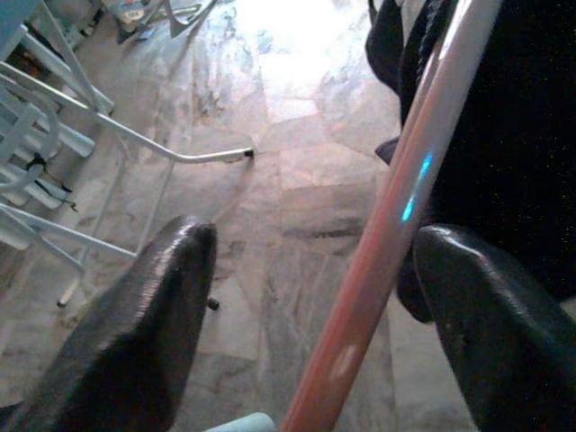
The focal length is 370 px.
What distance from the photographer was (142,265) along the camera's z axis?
0.229 feet

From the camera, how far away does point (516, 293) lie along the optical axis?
65mm

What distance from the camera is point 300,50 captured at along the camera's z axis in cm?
131.8

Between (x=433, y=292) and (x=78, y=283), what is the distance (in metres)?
1.31

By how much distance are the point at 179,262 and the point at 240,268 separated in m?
0.92

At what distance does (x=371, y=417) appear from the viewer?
2.331ft

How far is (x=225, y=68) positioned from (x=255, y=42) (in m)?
0.16

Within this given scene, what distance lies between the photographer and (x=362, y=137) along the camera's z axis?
102.5cm

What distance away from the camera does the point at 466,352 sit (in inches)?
3.01

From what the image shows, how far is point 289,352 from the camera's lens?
825mm

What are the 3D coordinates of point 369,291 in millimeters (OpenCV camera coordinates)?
(20, 20, 93)

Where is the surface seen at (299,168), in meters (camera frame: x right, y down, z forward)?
(0.025, -0.127, 1.054)

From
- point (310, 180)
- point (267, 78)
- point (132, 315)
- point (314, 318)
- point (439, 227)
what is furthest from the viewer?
point (267, 78)

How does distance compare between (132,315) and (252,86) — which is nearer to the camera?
(132,315)

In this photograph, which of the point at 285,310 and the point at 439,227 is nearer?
the point at 439,227

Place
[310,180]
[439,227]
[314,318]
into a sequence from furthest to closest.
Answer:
[310,180] > [314,318] > [439,227]

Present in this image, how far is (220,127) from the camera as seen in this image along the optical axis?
4.176ft

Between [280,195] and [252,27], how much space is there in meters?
0.87

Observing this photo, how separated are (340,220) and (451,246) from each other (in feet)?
2.77

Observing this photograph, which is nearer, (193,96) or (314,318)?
(314,318)

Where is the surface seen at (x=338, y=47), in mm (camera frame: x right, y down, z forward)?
(165, -568, 1251)

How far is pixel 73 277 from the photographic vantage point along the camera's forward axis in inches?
47.03

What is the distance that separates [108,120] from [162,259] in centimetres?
104.2
